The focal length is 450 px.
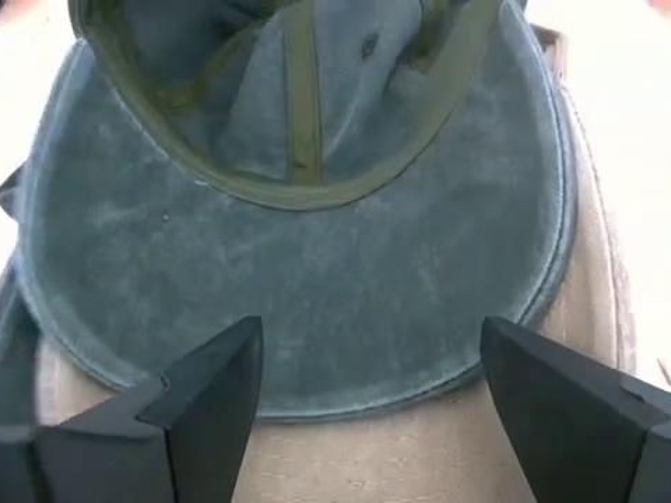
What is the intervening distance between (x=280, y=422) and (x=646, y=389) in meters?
0.095

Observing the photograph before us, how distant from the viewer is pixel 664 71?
22.9 centimetres

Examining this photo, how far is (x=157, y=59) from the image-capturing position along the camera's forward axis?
19.5cm

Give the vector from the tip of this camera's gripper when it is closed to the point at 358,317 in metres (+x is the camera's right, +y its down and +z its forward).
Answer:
(-0.002, 0.002, 0.031)

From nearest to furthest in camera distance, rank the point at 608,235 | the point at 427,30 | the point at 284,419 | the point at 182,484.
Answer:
the point at 182,484
the point at 608,235
the point at 284,419
the point at 427,30

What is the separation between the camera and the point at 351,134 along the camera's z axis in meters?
0.187

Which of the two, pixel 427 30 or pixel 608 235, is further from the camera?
pixel 427 30

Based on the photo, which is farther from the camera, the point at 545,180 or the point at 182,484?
the point at 545,180

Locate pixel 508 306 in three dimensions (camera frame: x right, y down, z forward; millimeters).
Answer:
(44, 14, 115)

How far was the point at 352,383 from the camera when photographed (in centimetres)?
13.1

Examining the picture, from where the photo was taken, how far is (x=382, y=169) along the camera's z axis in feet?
0.552

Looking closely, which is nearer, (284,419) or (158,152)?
(284,419)

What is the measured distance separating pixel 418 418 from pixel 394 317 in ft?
0.094

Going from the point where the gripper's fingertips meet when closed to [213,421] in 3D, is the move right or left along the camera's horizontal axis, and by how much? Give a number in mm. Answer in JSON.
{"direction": "left", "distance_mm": 29}

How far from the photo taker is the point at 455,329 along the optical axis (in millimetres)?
122

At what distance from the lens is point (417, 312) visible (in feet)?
0.432

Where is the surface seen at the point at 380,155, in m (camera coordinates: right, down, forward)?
(0.017, -0.037, 0.174)

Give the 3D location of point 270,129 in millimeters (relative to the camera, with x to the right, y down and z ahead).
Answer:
(-29, -55, 204)

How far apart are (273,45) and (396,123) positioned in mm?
76

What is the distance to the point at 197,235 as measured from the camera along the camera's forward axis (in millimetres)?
156

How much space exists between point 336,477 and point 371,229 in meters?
0.077

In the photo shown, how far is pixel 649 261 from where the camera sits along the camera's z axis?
0.179 metres

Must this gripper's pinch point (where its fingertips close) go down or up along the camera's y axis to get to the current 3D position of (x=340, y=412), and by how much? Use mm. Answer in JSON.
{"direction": "down", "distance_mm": 27}

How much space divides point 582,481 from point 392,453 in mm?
60

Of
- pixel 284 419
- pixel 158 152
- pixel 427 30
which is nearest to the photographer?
pixel 284 419

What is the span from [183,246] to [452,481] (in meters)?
0.107

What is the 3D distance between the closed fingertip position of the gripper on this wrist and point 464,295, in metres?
0.031
